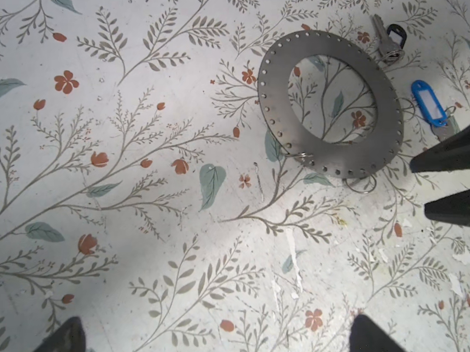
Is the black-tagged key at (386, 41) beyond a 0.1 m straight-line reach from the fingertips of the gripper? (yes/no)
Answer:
Yes
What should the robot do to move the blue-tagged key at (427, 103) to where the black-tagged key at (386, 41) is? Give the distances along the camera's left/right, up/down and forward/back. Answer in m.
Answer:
Left 0.034 m / up 0.061 m / forward 0.011 m
